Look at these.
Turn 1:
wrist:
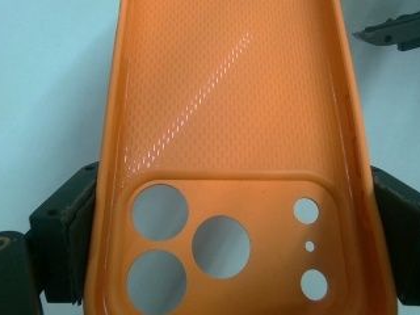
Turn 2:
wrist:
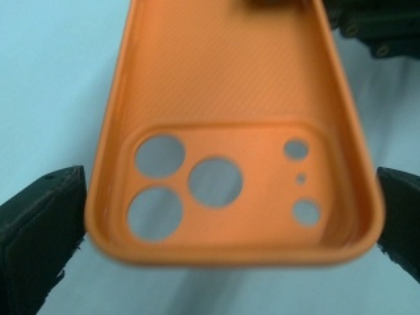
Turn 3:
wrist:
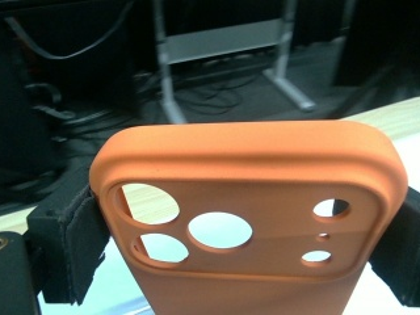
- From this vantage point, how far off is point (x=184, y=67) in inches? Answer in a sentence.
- It's roughly 81.6 inches from the lens.
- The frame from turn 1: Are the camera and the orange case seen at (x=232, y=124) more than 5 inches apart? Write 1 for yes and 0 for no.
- 0
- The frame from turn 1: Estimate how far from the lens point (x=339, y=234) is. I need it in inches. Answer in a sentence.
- I'd say 3.0 inches.
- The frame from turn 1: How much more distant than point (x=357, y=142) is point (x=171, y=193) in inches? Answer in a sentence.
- I'd say 3.3 inches.
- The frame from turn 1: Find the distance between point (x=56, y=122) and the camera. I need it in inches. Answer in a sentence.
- That's 6.6 inches.
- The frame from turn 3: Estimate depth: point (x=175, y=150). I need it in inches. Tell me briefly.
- Depth: 2.4 inches.
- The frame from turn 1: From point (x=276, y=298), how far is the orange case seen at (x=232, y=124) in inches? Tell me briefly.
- Somewhere around 1.9 inches.
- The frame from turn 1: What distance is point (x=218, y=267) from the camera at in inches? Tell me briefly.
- 6.1 inches or so.
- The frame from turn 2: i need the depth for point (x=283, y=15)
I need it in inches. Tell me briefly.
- 5.3 inches, roughly.
